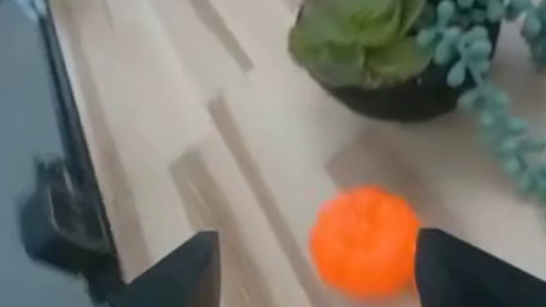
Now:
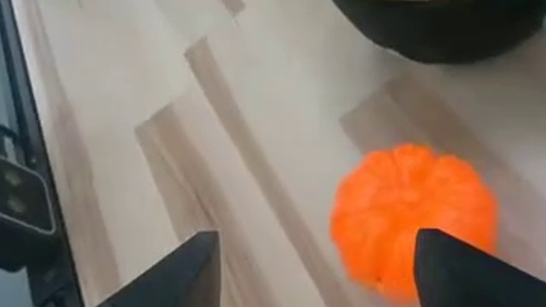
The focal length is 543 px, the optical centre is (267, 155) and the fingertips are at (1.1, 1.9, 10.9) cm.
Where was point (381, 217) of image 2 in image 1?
[347, 240]
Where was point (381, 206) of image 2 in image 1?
[347, 231]
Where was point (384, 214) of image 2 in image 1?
[349, 237]
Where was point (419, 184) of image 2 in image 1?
[371, 217]
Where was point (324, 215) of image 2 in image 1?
[313, 236]
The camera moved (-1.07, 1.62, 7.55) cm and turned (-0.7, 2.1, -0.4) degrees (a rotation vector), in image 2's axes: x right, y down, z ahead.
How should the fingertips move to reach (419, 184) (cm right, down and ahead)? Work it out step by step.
Same point in image 1: (371, 217)
Lens distortion: small
With the camera's turn undone = (371, 217) rotated by (0.7, -2.1, 0.4) degrees = (350, 211)
Shift in x = 350 - 419 = -69 px
Pixels from centre = 350 - 267 = 83 px
Depth = (focal length × move right - pixels from centre × move ahead) / shift = (543 × (-1.07) - 83 × 7.55) / (-69) = (-581.01 - 626.65) / (-69) = -1207.66 / (-69) = 17.5 cm
Right of the camera = (x - centre x) × depth / focal length = (419 - 267) × 17.5 / 543 = 4.9 cm
Down from the camera = (y - centre y) × depth / focal length = (184 - 155) × 17.5 / 543 = 0.9 cm
Offset = (right, down, depth) - fingertips = (4.9, 0.9, 17.5) - (1.1, 1.9, 10.9) = (3.8, -1.0, 6.6) cm
Between the fingers? no
